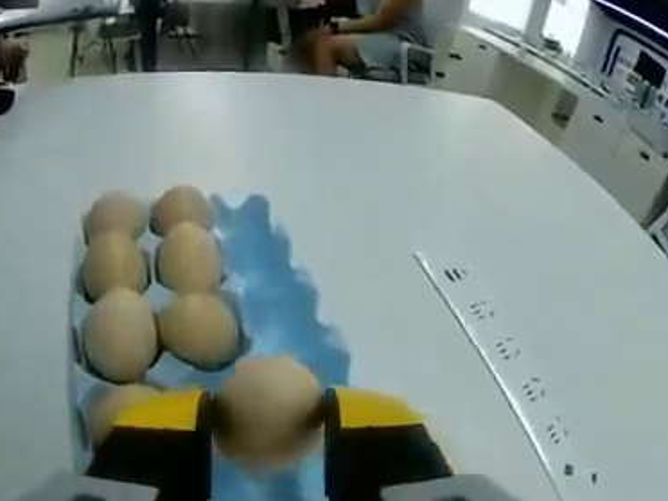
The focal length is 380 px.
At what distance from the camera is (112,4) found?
18.57 inches

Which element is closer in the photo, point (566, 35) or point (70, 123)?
point (70, 123)

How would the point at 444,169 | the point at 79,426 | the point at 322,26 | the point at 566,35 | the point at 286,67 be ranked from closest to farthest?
the point at 79,426 → the point at 444,169 → the point at 322,26 → the point at 286,67 → the point at 566,35

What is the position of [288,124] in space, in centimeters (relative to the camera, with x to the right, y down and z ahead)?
(-5.8, -16.6, 47.7)

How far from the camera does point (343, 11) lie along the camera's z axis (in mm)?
1866

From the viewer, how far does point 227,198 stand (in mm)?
334

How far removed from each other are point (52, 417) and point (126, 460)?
0.496ft

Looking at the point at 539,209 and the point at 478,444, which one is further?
the point at 539,209

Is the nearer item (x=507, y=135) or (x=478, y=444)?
(x=478, y=444)

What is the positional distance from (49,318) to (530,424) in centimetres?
34.9

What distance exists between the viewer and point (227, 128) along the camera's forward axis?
0.433 metres

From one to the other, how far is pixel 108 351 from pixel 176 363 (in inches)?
1.37

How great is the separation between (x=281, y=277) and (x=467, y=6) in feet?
16.032

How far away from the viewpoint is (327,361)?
0.686ft

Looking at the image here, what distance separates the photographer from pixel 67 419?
0.516ft

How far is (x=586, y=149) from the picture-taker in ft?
6.580

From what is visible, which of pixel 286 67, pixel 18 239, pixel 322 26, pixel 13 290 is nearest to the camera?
pixel 13 290

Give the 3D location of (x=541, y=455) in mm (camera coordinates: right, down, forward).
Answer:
(158, 151, 218)

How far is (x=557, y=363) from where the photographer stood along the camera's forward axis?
11.31 inches

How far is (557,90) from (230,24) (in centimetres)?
282.9

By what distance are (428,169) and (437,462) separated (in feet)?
1.464

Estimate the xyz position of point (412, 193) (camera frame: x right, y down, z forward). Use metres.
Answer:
(0.090, -0.064, 0.424)

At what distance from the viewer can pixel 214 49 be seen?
7.088 feet
